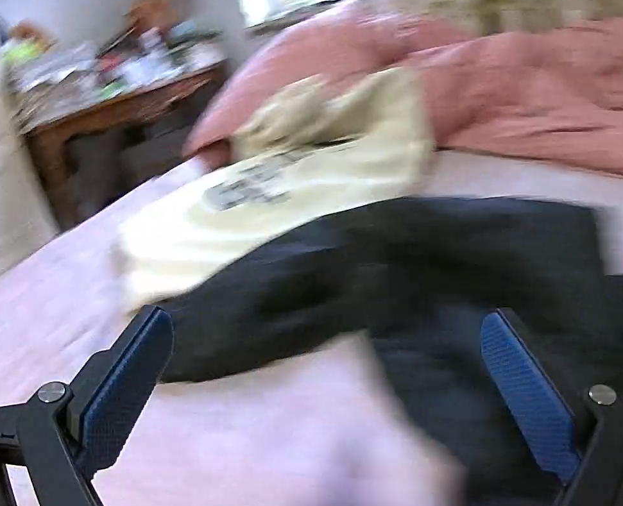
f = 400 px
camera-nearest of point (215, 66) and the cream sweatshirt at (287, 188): The cream sweatshirt at (287, 188).
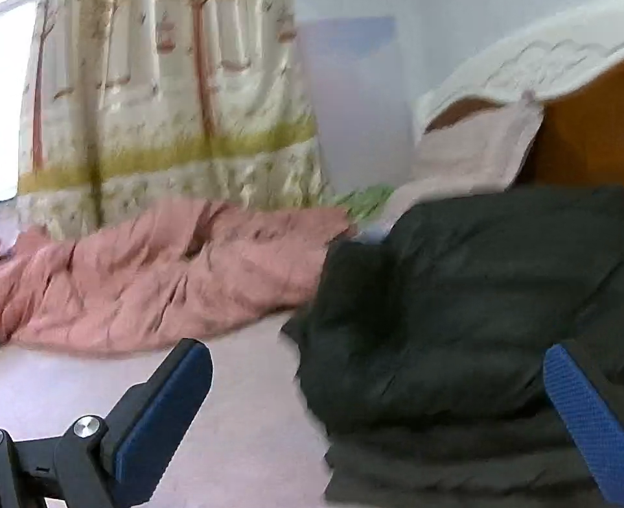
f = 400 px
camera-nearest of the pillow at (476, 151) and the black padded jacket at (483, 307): The black padded jacket.
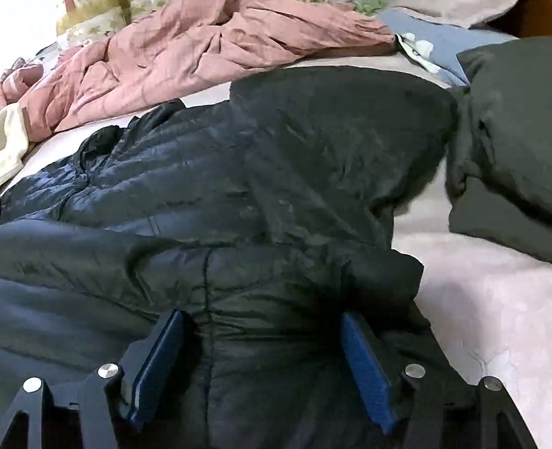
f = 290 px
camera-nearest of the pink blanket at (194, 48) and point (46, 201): Point (46, 201).
